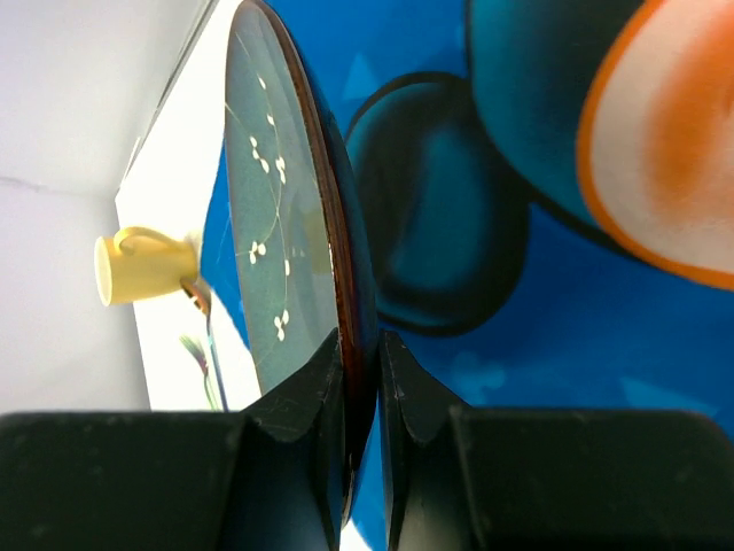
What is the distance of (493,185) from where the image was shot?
22.4 centimetres

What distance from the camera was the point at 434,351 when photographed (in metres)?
0.26

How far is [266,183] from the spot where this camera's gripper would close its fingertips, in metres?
0.11

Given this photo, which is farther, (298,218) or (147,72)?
(147,72)

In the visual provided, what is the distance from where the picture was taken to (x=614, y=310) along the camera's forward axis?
7.32 inches

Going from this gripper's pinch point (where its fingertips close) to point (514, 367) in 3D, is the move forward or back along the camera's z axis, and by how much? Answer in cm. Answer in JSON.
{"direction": "forward", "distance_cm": 7.6}

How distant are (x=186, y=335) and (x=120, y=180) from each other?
0.42 meters

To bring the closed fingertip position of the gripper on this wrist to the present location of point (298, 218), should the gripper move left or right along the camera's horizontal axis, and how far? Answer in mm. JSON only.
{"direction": "left", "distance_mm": 28}

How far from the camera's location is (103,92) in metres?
0.61

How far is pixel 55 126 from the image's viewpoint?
66.3 centimetres

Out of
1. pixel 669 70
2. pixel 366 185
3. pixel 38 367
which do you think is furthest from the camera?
pixel 38 367

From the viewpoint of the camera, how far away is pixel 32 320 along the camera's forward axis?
0.78m

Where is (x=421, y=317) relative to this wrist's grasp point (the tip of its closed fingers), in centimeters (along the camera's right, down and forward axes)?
(3.5, 0.5, 12.1)

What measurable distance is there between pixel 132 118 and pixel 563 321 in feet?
2.33

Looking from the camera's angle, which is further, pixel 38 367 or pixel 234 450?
pixel 38 367

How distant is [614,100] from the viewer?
0.588 feet

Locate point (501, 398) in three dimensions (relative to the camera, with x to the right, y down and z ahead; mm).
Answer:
(72, 65, 233)

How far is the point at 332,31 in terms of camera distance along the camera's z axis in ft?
1.03

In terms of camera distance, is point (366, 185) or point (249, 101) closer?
point (249, 101)

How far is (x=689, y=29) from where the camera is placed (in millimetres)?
159

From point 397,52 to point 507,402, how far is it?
0.21 meters

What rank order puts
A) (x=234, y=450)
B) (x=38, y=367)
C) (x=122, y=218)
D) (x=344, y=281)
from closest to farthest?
1. (x=234, y=450)
2. (x=344, y=281)
3. (x=38, y=367)
4. (x=122, y=218)

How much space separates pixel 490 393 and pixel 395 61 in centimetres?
19.9

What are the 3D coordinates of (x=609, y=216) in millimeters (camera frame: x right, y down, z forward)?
(101, -24, 184)

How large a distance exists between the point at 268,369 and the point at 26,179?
79.4cm

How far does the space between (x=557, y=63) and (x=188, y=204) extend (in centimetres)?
47.9

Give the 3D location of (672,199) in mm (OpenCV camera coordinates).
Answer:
(115, -28, 167)
